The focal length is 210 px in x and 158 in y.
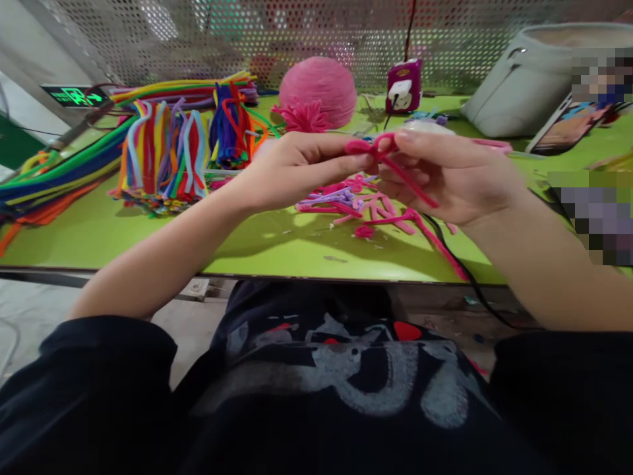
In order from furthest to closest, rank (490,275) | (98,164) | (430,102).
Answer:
(430,102), (98,164), (490,275)

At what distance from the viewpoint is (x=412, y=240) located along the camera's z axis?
0.278 metres

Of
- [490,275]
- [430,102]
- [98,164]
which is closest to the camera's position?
[490,275]

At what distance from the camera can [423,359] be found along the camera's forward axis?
192mm

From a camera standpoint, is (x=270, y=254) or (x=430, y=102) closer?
(x=270, y=254)

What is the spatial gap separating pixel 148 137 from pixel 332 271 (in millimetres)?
396

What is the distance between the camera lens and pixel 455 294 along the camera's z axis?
104.9 centimetres

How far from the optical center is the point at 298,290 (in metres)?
0.372

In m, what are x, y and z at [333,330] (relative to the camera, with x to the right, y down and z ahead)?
(0.022, 0.166, 0.279)

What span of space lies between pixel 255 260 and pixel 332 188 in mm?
185

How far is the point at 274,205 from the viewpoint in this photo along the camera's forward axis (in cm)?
16.4

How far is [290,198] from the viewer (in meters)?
0.162

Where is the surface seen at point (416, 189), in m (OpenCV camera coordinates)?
(0.082, -0.052, 0.178)

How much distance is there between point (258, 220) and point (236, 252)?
69 mm

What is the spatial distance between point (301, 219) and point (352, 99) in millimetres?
354

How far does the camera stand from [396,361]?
0.189 m

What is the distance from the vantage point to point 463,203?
0.177 m

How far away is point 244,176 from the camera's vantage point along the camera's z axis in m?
0.160

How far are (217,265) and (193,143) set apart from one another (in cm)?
28.5

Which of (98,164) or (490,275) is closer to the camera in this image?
(490,275)

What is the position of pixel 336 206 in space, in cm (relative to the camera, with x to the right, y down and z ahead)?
(2.7, -6.0, 30.0)

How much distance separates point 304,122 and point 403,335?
46.2 cm
